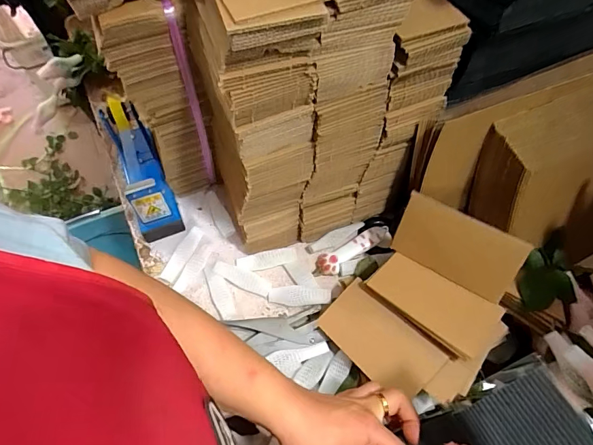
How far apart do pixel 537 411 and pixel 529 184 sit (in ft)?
0.890

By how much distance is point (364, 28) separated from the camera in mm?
330

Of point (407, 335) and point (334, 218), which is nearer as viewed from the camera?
point (407, 335)

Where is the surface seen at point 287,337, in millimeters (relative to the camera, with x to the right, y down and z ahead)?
(-12, 148, 492)

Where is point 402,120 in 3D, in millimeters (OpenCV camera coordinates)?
(121, -116, 436)

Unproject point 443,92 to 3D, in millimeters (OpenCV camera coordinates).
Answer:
(167, -147, 436)

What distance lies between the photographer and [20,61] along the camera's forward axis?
179.2 cm

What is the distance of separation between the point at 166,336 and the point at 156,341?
0.014 m

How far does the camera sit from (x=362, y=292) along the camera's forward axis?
18.67 inches

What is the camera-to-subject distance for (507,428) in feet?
0.884

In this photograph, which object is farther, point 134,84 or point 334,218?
point 334,218

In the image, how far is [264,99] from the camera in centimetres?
33.8

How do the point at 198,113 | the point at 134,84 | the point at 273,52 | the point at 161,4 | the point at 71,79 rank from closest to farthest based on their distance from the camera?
the point at 273,52, the point at 161,4, the point at 134,84, the point at 198,113, the point at 71,79

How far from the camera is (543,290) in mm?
471

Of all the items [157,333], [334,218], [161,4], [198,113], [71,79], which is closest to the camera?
[157,333]

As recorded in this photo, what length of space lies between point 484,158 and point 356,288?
22.7 cm

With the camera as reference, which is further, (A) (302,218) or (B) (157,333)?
(A) (302,218)

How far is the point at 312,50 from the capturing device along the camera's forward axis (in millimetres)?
325

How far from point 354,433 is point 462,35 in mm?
384

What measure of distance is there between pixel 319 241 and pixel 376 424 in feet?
0.960

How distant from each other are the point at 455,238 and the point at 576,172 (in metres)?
0.170

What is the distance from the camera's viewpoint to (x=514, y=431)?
0.876 ft

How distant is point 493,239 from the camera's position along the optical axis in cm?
43.0
